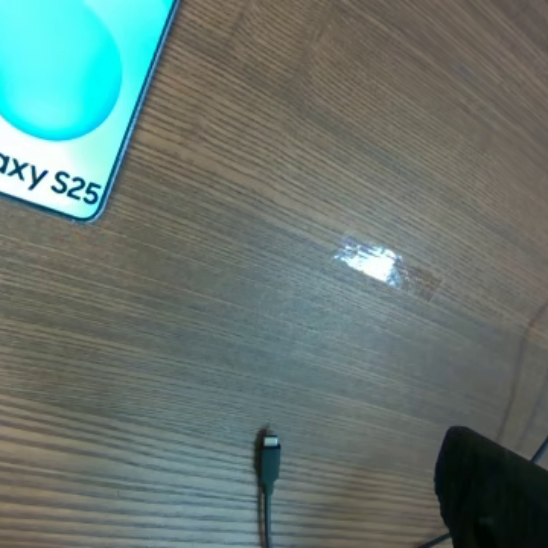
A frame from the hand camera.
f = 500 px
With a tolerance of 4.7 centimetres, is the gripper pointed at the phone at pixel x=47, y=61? nope
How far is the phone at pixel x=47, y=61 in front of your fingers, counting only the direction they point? In the pointing direction, the distance still to close between the jaws and the phone at pixel x=47, y=61 is 5.0 inches.
